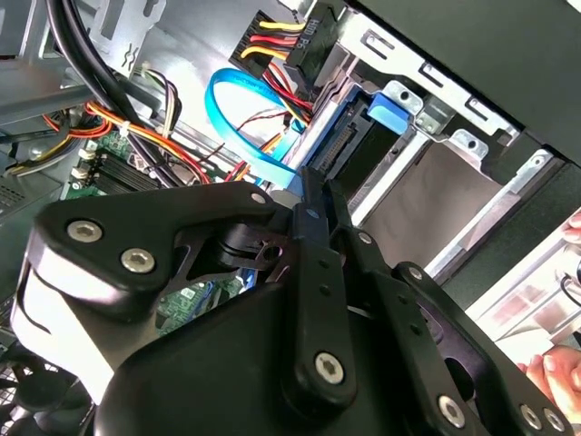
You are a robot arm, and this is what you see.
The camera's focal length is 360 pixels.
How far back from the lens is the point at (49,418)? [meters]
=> 0.300 m.
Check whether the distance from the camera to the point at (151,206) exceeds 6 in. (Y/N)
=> N.
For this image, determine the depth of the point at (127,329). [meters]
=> 0.069 m.
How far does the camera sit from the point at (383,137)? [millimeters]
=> 156 mm.
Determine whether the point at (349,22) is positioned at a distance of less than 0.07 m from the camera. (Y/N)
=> N.
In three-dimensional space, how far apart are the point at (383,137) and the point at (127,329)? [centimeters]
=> 12.6 cm.
